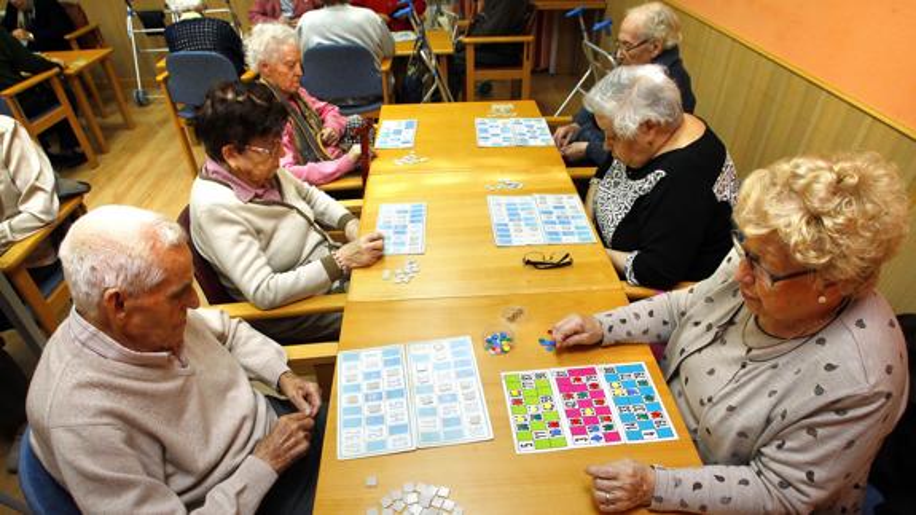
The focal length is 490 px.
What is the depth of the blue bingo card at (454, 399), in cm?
120.6
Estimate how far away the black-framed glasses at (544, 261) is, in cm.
163.0
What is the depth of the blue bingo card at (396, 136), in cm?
253.1
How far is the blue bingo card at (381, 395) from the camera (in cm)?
118.6
